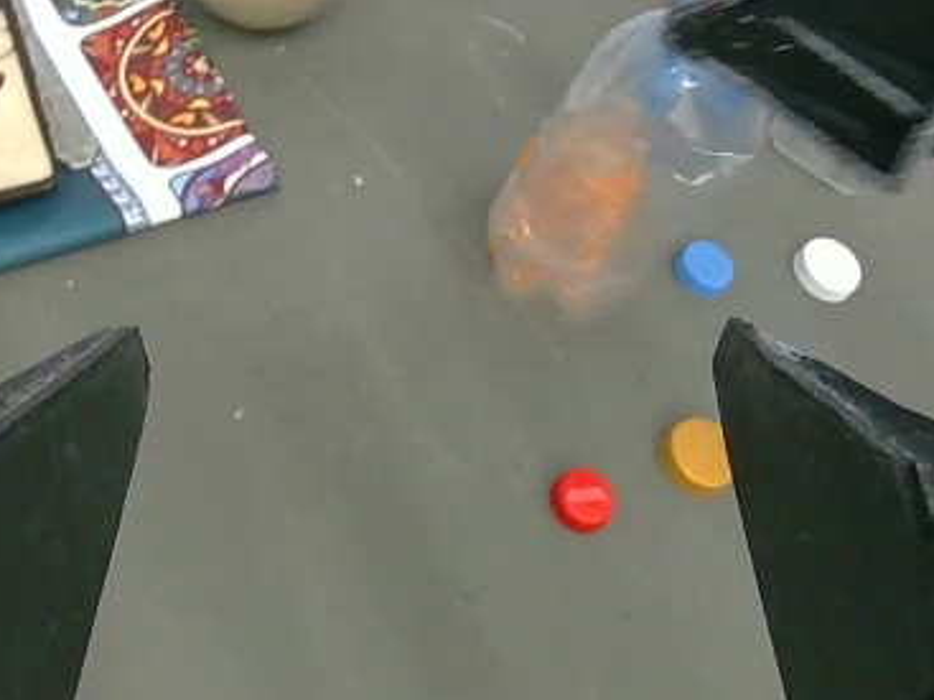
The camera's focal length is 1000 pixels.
the red cap seen at [586, 497] forward offset from the jaw tips along the tool axis ... 0.126 m.
the red cap seen at [586, 497] left-right relation to gripper ... Right.
